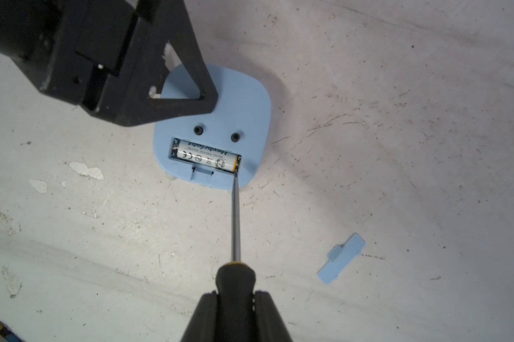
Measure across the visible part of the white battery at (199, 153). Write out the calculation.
Physical span ≈ 5.5 cm
Opposite edges: (172, 147), (239, 164)
Span in pixels = sqrt((239 - 172)^2 + (164 - 147)^2) = 69 px
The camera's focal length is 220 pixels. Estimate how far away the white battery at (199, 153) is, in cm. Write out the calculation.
Distance = focal length * physical span / span in pixels = 220 * 5.5 / 69 = 17.5 cm
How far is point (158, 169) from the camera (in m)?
0.215
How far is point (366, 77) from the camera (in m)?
0.213
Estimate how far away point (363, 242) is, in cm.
22.9
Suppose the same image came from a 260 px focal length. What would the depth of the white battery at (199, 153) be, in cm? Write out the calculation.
Distance = focal length * physical span / span in pixels = 260 * 5.5 / 69 = 20.7 cm
